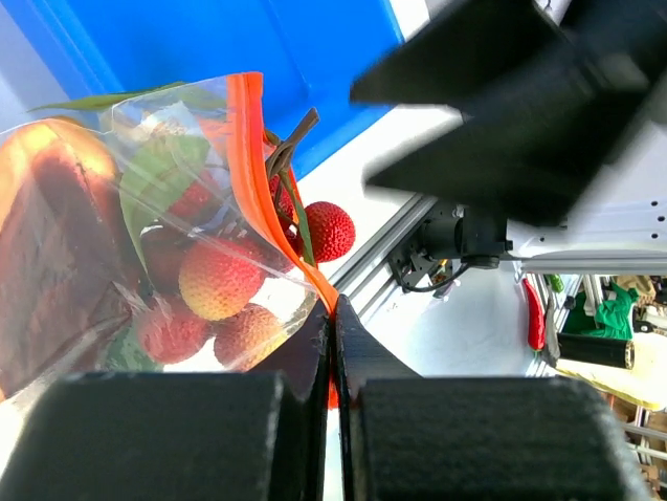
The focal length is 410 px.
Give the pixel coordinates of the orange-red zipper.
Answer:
(249, 156)

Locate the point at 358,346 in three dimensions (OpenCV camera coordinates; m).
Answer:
(0.006, 0.023, 0.097)

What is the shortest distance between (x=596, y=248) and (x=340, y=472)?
51.2cm

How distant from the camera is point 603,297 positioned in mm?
1346

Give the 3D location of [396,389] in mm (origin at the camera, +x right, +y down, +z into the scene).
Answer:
(5, 11, 34)

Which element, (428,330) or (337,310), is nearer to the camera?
(337,310)

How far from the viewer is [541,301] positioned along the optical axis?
95.9 cm

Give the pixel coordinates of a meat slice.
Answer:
(40, 261)

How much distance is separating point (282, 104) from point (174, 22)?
13.0cm

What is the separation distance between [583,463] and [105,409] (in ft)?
0.121

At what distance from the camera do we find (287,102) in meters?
0.463

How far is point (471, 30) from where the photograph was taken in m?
0.191

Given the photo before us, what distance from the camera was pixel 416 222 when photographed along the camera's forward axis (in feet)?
2.031

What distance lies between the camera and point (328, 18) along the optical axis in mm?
434

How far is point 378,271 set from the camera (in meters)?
0.568

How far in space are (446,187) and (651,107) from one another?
71 millimetres

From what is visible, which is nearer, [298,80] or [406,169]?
[406,169]

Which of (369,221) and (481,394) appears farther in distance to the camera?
(369,221)

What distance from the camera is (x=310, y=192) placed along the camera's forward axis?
0.485 metres
